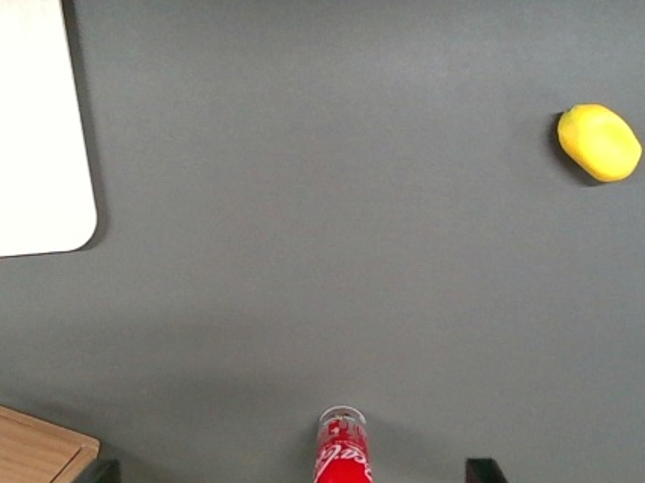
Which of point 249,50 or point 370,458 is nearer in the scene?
point 249,50

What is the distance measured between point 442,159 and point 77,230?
0.368 m

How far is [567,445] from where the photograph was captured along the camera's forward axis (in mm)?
621

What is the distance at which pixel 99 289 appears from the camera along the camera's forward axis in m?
0.595

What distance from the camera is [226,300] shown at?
596 millimetres

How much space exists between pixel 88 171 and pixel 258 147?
168 millimetres

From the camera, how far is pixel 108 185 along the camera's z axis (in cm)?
57.7

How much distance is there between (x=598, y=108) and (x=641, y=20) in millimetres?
102

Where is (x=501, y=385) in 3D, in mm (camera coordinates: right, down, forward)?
(190, 153, 610)

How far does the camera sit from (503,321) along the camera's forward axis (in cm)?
59.9

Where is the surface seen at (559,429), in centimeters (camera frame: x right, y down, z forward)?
(25.6, 20.3, 61.8)

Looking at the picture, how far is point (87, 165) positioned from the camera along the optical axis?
0.572m

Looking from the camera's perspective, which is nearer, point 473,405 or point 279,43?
point 279,43

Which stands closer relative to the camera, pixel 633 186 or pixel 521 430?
pixel 633 186

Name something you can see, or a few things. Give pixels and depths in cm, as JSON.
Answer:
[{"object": "bottle", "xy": [342, 482], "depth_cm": 48.8}]

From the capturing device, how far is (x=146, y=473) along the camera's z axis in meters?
0.627

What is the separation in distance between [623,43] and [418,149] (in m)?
0.215

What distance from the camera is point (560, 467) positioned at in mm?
626
